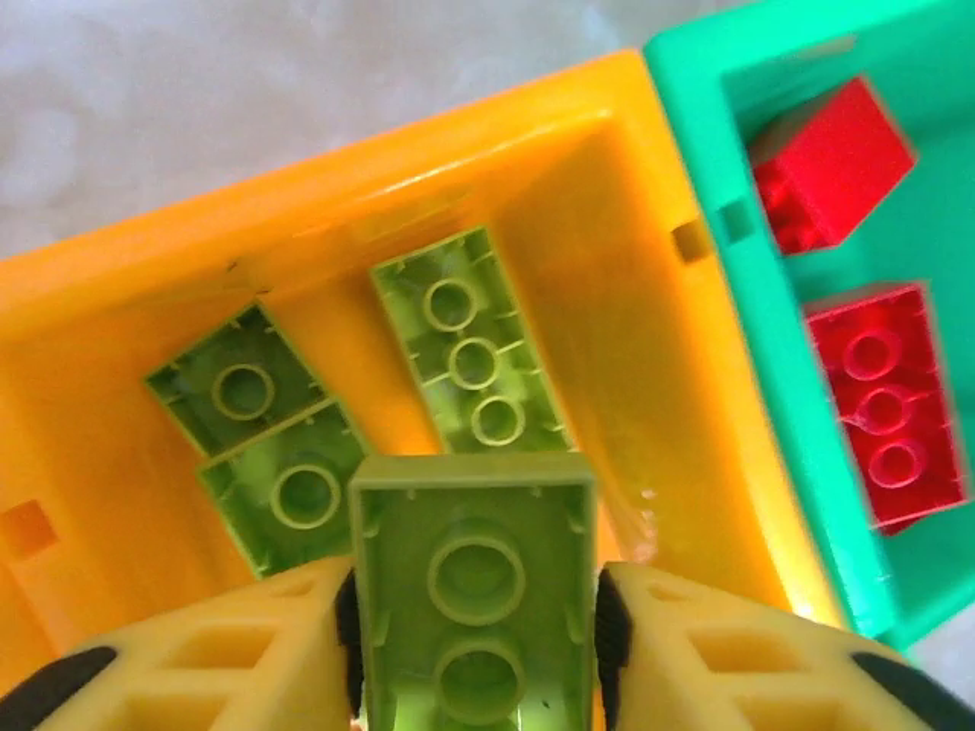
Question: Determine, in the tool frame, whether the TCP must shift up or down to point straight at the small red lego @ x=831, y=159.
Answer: The gripper should go up.

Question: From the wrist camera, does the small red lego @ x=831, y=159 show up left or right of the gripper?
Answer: Right, that's it.

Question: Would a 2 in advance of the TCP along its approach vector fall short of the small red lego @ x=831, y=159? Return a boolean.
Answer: True

